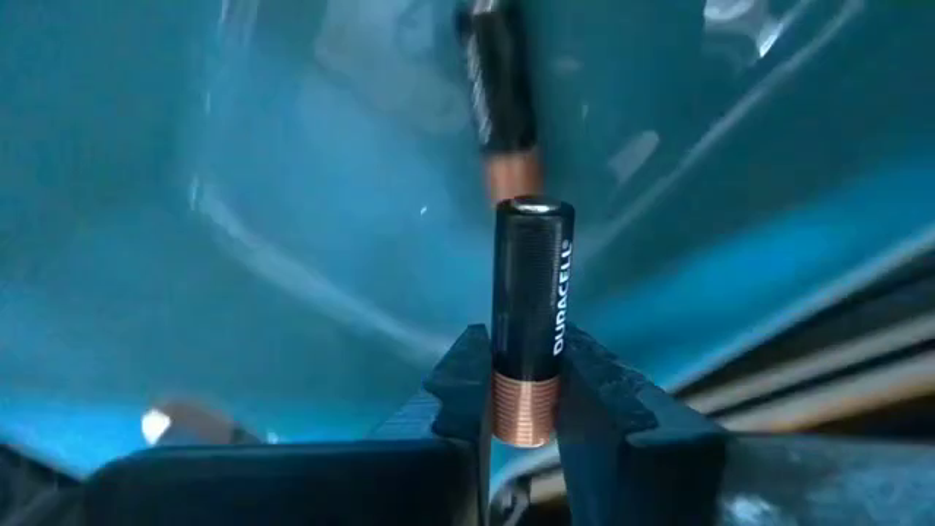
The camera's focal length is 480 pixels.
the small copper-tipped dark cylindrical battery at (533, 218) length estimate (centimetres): 4.7
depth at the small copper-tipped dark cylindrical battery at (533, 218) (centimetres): 8.1
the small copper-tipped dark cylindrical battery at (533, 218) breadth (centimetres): 1.3
